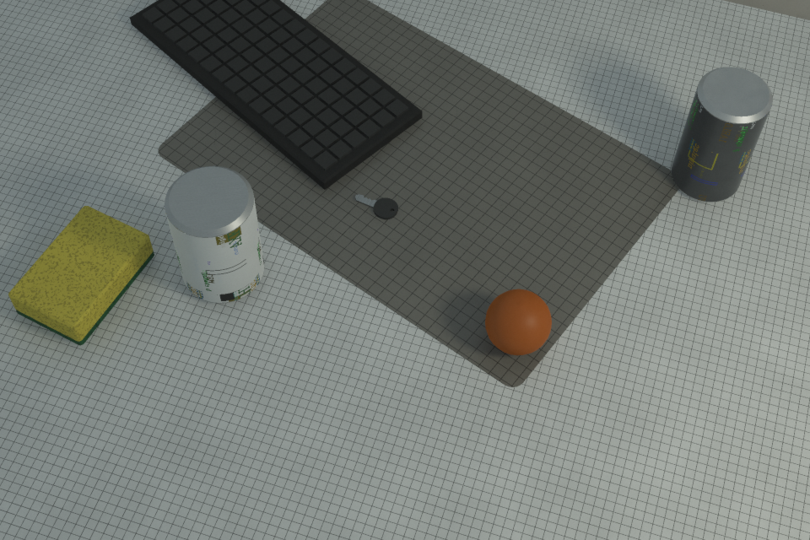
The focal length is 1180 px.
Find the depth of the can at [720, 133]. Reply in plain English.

The estimated depth of the can at [720, 133] from the camera is 103.9cm.

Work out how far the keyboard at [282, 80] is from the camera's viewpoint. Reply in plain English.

As far as I can tell, the keyboard at [282, 80] is 118.2cm from the camera.

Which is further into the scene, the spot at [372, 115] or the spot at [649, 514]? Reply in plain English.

Out of the spot at [372, 115] and the spot at [649, 514], the one further from the camera is the spot at [372, 115].

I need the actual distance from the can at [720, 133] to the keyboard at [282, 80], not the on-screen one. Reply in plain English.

The straight-line distance between the can at [720, 133] and the keyboard at [282, 80] is 43.0cm.

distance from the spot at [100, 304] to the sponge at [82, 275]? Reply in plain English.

distance from the spot at [100, 304] to the sponge at [82, 275] is roughly 3.1cm

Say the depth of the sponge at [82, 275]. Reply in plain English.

The camera is separated from the sponge at [82, 275] by 103.2cm.

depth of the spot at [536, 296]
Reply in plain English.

Looking through the camera, the spot at [536, 296] is about 100.4cm away.

